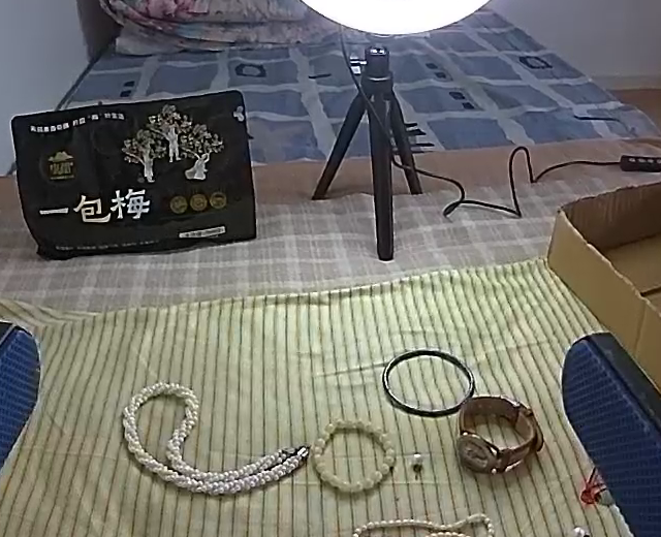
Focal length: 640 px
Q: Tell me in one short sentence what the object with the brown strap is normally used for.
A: It is normally used for telling the time.
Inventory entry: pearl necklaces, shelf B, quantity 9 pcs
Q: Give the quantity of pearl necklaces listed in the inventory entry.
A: 9 pcs
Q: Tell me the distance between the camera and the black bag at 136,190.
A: Roughly 0.601 m from the viewpoint.
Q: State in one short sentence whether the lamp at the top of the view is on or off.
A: The lamp is on.
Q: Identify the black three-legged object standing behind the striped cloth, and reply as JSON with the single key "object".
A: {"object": "tripod"}
